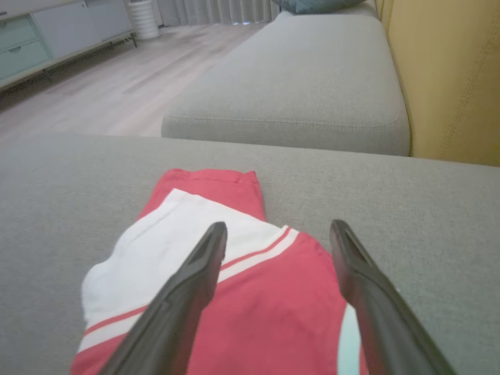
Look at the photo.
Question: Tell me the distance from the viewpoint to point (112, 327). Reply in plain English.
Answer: Depth: 14.5 cm.

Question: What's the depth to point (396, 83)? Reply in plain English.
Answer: Point (396, 83) sits about 60.1 cm away.

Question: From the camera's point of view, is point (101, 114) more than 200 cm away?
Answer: no

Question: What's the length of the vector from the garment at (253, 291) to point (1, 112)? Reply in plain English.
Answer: The distance is about 247.2 cm.

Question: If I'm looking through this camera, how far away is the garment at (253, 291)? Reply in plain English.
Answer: The garment at (253, 291) sits about 14.8 cm away.

